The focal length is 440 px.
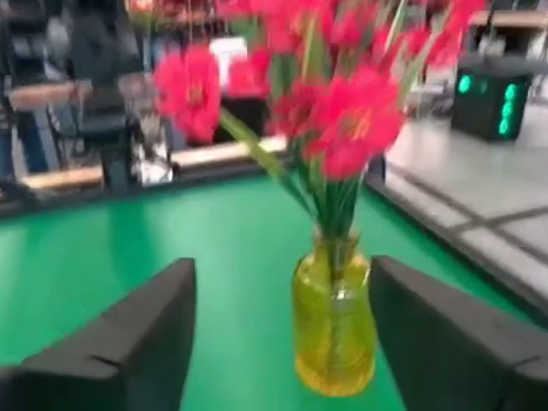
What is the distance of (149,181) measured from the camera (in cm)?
69.4

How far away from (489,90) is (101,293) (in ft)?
10.657

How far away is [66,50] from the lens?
0.402 meters

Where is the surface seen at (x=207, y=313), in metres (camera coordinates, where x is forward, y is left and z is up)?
(0.426, 0.067, -0.107)

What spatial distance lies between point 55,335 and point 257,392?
0.687ft

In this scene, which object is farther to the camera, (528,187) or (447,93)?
(447,93)

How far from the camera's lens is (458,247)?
49.0 cm

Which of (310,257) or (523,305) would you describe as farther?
(523,305)

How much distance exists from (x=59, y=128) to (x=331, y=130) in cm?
202.5

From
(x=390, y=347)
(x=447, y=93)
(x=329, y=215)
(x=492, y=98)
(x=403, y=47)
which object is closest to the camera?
(x=390, y=347)

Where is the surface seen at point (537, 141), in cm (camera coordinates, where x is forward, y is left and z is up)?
(314.8, -179.7, 43.8)

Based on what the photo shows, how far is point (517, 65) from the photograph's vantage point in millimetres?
3090

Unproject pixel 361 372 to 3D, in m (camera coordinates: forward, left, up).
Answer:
(0.330, -0.065, -0.124)

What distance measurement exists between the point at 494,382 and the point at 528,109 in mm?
4200

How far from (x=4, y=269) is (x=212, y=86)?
0.479m

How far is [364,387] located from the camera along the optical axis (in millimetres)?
341

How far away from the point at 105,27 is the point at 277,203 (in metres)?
0.339

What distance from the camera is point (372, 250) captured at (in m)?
0.516

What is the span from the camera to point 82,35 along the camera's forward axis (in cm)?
39.8

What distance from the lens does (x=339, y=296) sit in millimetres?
304

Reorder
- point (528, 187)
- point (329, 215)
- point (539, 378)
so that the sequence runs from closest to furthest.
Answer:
point (539, 378), point (329, 215), point (528, 187)

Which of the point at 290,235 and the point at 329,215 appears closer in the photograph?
the point at 329,215

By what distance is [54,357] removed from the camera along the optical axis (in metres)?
0.057
